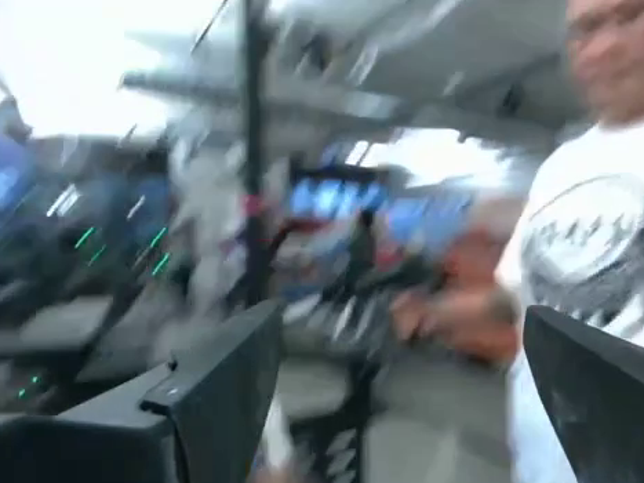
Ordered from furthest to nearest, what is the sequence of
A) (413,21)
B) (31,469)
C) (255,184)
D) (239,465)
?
(413,21), (255,184), (239,465), (31,469)

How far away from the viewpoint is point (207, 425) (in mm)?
68

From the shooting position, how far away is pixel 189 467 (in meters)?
0.06

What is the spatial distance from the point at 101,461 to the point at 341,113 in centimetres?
426.5

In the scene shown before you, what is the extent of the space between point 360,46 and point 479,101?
1358mm

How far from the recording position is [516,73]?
14.024 ft

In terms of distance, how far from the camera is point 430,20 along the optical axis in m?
3.72

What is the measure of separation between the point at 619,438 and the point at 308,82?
428.5 centimetres

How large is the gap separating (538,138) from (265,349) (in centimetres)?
524.6

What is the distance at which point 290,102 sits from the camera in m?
4.06

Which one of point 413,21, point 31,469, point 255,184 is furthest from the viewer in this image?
point 413,21

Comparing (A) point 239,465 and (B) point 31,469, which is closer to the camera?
(B) point 31,469

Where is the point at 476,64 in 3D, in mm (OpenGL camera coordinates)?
(1499, 1718, -4200)

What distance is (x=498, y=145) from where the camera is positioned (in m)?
4.51

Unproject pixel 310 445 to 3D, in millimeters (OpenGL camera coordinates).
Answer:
(-20, -404, -884)

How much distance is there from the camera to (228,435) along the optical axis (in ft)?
0.25

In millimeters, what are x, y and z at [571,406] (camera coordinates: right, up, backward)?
(51, -34, -85)

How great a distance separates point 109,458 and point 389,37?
4425 mm

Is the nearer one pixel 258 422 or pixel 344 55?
pixel 258 422

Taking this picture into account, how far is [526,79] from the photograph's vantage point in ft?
14.07

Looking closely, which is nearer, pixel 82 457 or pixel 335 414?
pixel 82 457

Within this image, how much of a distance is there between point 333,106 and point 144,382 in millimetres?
4247

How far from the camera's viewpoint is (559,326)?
3.55 inches
